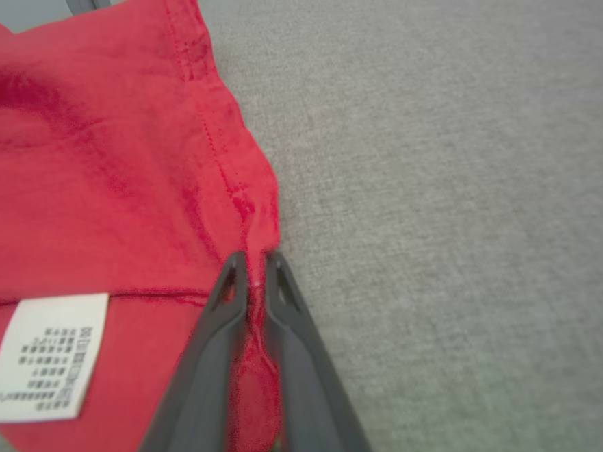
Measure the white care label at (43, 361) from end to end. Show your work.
Physical size: about 3.2 cm
Opposite edges: (25, 421), (65, 295)
Apparent size = sqrt((65 - 25)^2 + (421 - 295)^2) = 132 px
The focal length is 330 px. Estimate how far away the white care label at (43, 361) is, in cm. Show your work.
Distance from the camera = focal length * physical size / apparent size = 330 * 3.2 / 132 = 8.0 cm
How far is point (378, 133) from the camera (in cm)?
12.4
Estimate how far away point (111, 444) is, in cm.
7.4
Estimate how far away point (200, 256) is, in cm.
9.9
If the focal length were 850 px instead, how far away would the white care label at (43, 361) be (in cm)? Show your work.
Distance from the camera = focal length * physical size / apparent size = 850 * 3.2 / 132 = 20.6 cm
